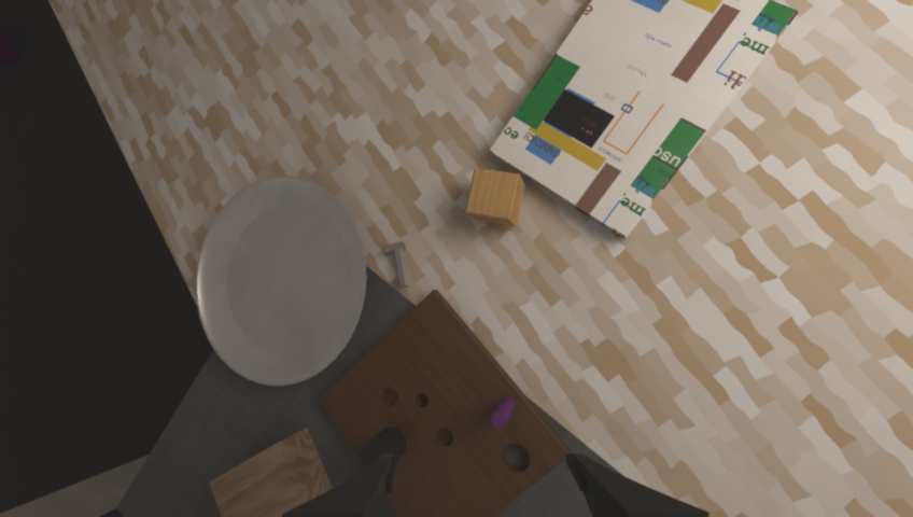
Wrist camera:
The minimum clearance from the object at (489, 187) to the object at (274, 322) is 9.3 centimetres.
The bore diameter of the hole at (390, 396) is 1.4 centimetres.
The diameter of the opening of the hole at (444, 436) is 1.4 centimetres.
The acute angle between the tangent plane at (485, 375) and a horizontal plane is 0 degrees.
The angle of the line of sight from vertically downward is 18 degrees.
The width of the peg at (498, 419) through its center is 1.0 centimetres.
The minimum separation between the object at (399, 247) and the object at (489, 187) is 6.4 centimetres.
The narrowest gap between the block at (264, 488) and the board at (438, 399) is 3.3 centimetres.
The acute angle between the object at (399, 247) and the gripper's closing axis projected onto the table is 79 degrees.
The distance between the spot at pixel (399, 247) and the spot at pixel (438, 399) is 12.4 centimetres.
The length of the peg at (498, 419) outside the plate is 3.4 centimetres.
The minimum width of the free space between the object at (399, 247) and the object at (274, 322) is 1.7 centimetres.
